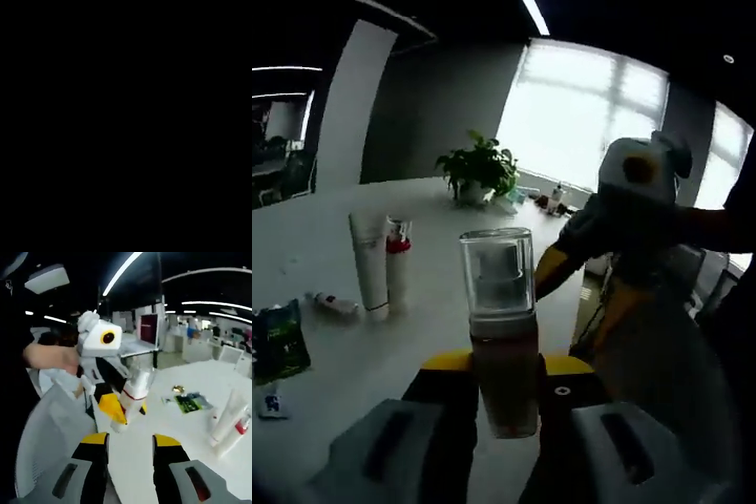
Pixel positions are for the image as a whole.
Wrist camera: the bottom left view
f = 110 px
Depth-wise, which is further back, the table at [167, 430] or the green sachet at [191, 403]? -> green sachet
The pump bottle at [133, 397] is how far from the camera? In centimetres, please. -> 13.4
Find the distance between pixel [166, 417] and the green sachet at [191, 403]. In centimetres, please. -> 14.3
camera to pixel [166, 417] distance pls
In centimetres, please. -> 36.1
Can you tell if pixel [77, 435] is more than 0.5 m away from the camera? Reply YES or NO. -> NO.
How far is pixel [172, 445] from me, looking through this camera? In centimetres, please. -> 7.7
